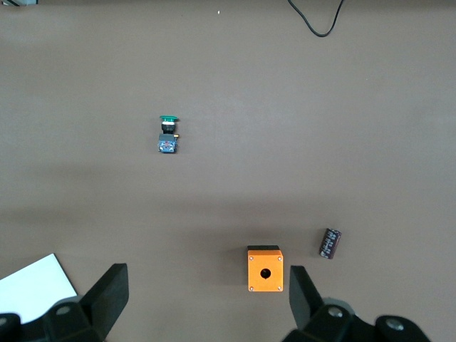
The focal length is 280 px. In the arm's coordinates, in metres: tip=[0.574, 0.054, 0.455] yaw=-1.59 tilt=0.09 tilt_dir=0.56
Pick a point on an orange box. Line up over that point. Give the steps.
Orange box: at (265, 259)
Where the gripper would land: (233, 190)
Offset right in the image ≈ 0.067 m
Offset up in the image ≈ -0.139 m
Image right, in the arm's axes = (cos(yaw), sin(yaw)) = (cos(-1.59), sin(-1.59)) = (-0.019, -1.000)
Image up, in the arm's axes = (-sin(yaw), cos(yaw)) = (1.000, -0.019)
Move = offset right * image right + offset up * image up = 0.067 * (-0.019, -1.000) + (-0.139) * (1.000, -0.019) = (-0.140, -0.064) m
New position = tip + move = (0.574, 0.054) + (-0.140, -0.064) = (0.434, -0.010) m
Length of the move = sqrt((-0.140)^2 + (-0.064)^2) = 0.154 m
Lined up already (within 0.02 m)? 0.154 >= 0.02, so no
